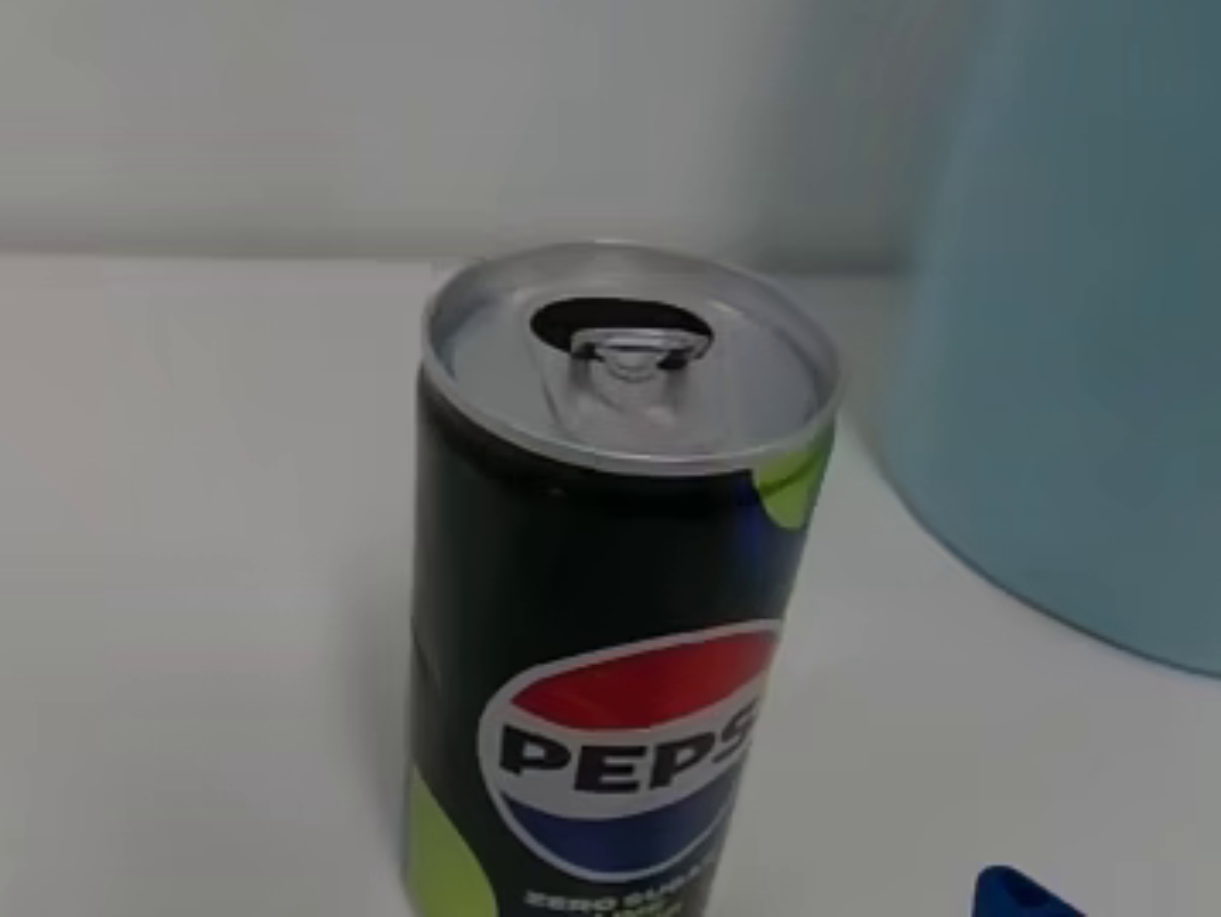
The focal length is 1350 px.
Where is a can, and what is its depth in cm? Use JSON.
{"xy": [620, 621], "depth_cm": 15.9}
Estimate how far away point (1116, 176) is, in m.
0.241
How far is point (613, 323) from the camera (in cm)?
17.1
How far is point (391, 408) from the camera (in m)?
0.340
